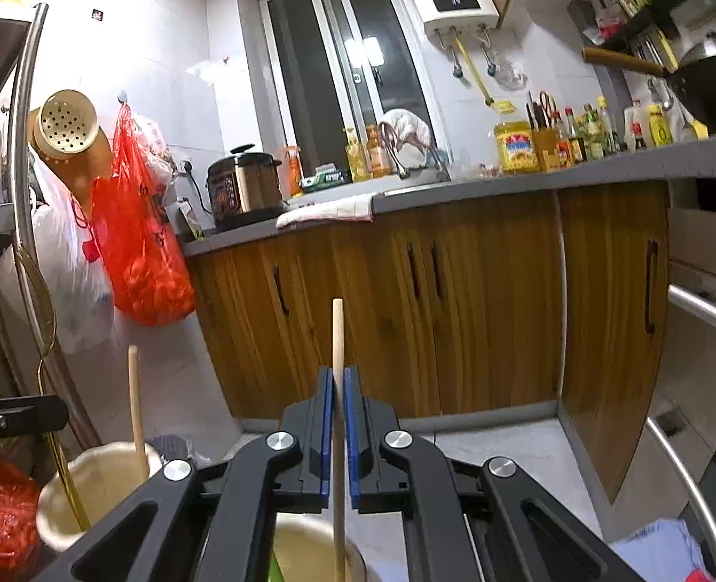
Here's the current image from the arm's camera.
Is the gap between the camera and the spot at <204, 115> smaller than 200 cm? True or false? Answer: True
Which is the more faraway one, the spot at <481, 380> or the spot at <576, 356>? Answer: As for the spot at <481, 380> and the spot at <576, 356>, the farther away is the spot at <481, 380>.
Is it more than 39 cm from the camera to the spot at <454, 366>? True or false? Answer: True
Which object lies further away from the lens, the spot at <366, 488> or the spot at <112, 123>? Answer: Checking the spot at <366, 488> against the spot at <112, 123>, the farther from the camera turns out to be the spot at <112, 123>.
